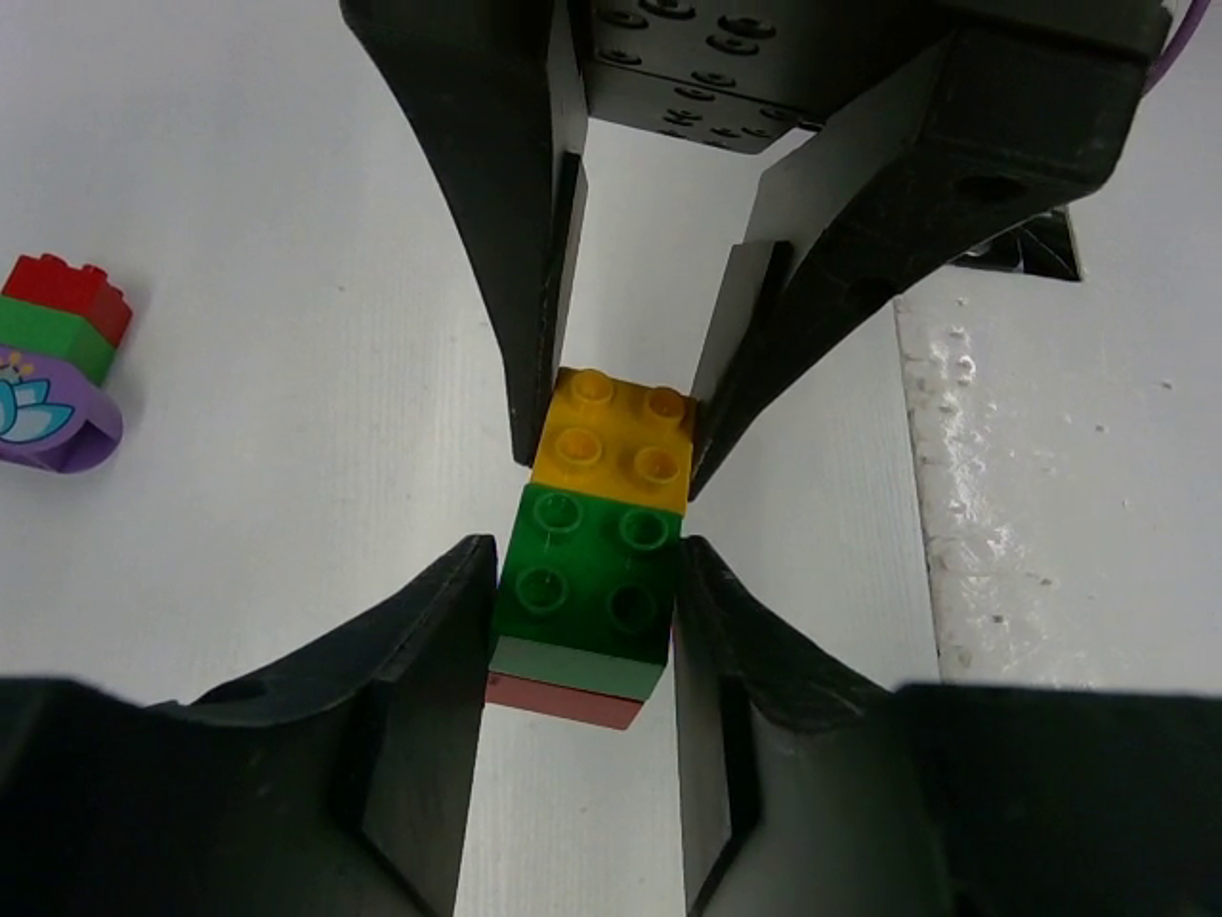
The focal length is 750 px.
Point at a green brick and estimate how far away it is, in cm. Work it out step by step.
Pixel: (592, 564)
Endpoints: (570, 687), (607, 501)
Span in pixels = sqrt((607 - 570)^2 + (687 - 501)^2) = 190 px
Actual span ≈ 3.5 cm
Depth = focal length * actual span / span in pixels = 750 * 3.5 / 190 = 13.8 cm
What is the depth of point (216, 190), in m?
0.346
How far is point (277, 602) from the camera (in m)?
0.302
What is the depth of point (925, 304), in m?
0.413
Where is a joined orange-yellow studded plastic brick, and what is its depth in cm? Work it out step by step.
Pixel: (617, 438)
Endpoints: (547, 422), (692, 454)
Span in pixels = sqrt((692 - 547)^2 + (454 - 422)^2) = 148 px
Actual span ≈ 3.1 cm
Depth = focal length * actual span / span in pixels = 750 * 3.1 / 148 = 15.7 cm
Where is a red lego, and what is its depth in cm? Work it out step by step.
Pixel: (44, 281)
Endpoints: (64, 310), (85, 265)
Span in pixels = sqrt((85 - 64)^2 + (310 - 265)^2) = 50 px
Actual span ≈ 2.0 cm
Depth = focal length * actual span / span in pixels = 750 * 2.0 / 50 = 30.0 cm
